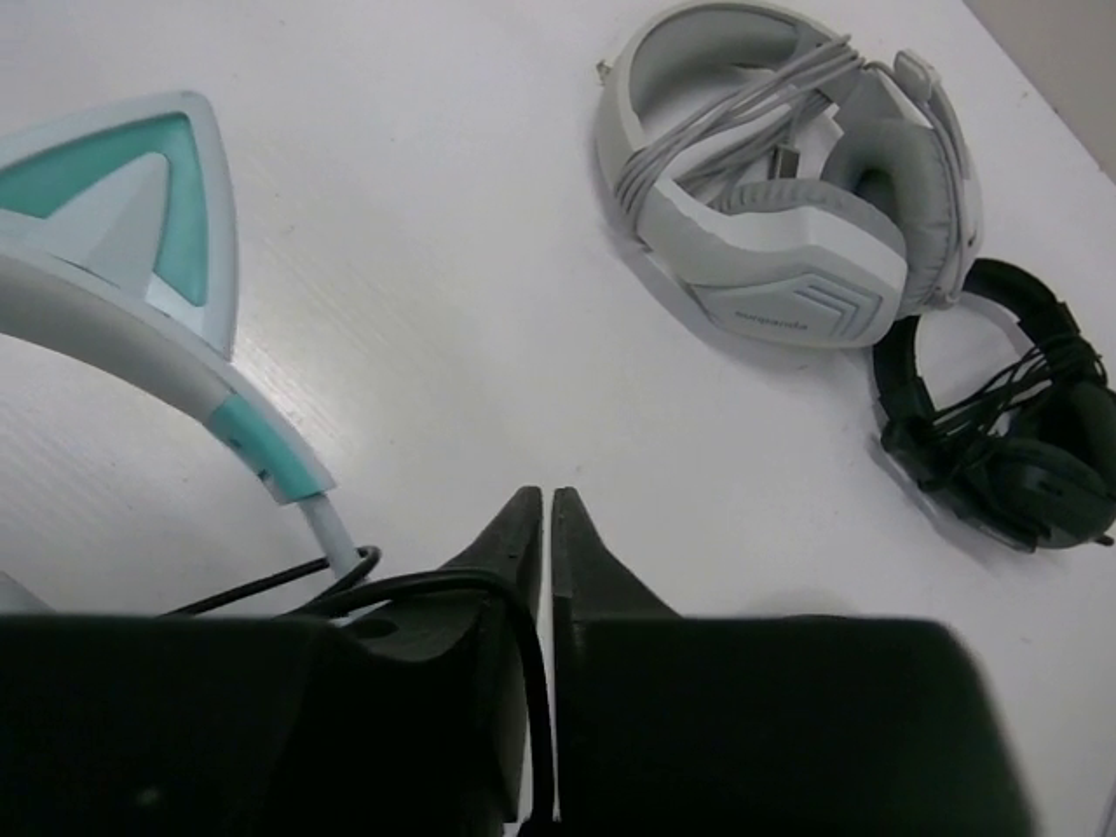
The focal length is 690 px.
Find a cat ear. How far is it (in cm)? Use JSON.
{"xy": [117, 190], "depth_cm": 11.9}
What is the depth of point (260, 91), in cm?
33.4
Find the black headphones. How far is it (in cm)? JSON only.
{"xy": [1033, 483], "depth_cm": 38.4}
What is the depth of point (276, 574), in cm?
30.1
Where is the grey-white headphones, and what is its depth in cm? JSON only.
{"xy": [789, 260], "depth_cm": 32.5}
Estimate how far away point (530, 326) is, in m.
0.362
